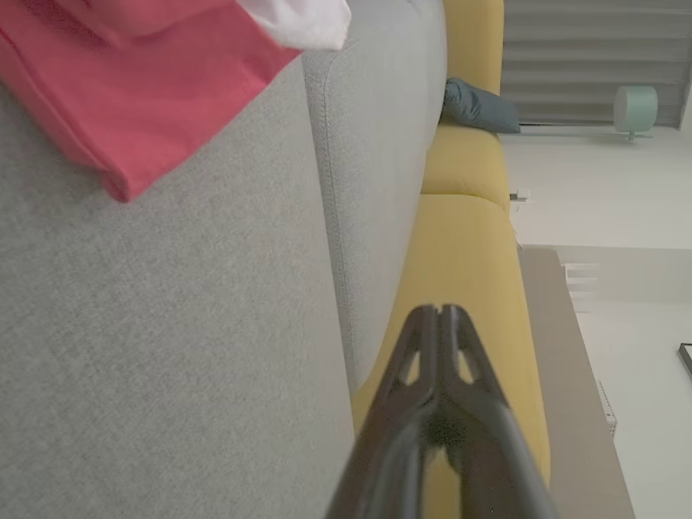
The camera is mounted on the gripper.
How far do you reckon point x=310, y=266 is from point x=120, y=80, in mm?
244 millimeters

Let me know the depth of point x=525, y=169. Report lengths in mm.
2800 millimeters

Tell me: point x=679, y=267 or point x=310, y=266, which is nearer the camera?
Point x=310, y=266

what is distance of point x=146, y=202 to the camera
Report lengths in mm.
205 millimeters

